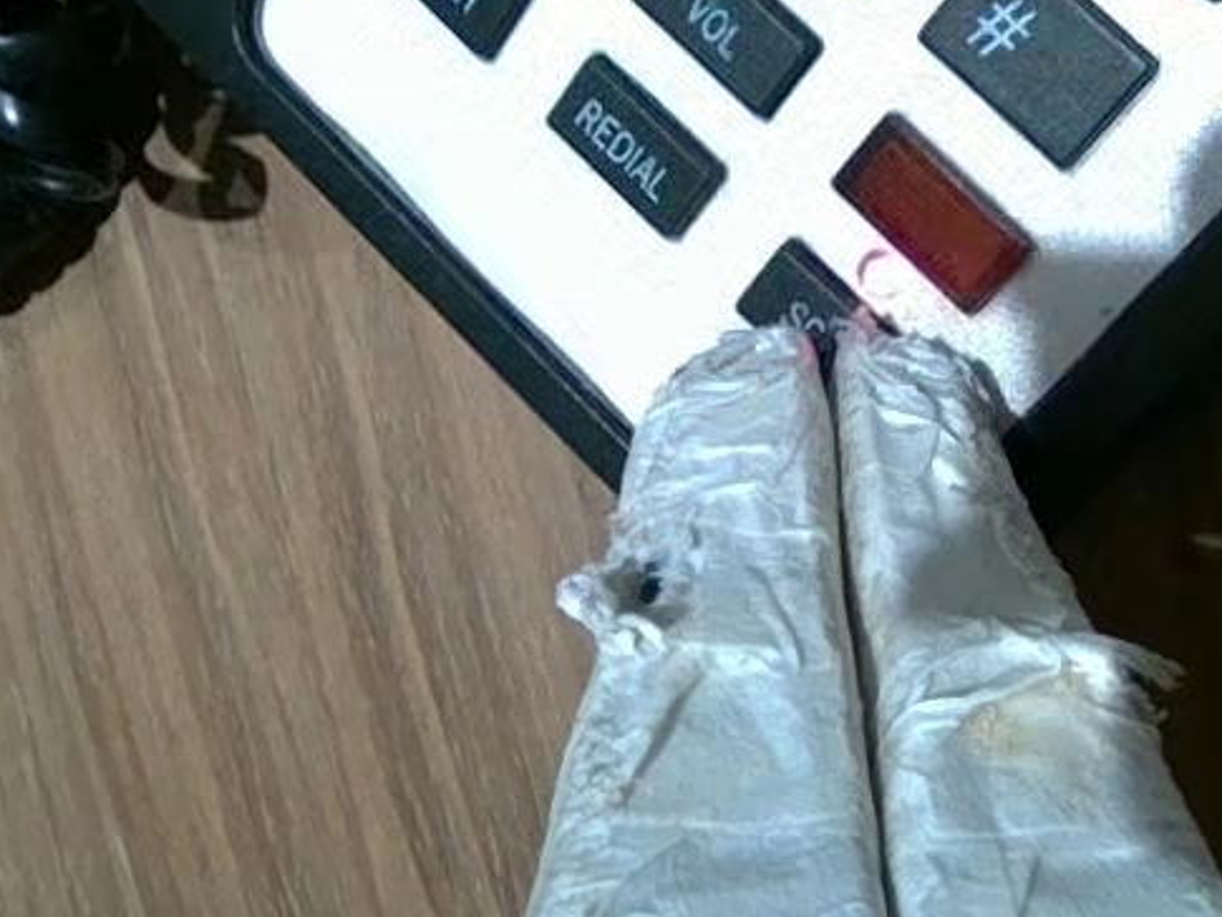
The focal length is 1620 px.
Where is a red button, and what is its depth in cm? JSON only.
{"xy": [905, 187], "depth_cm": 12.6}
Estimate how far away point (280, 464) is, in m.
0.179
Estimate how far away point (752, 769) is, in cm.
8.3
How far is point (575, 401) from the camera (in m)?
0.142
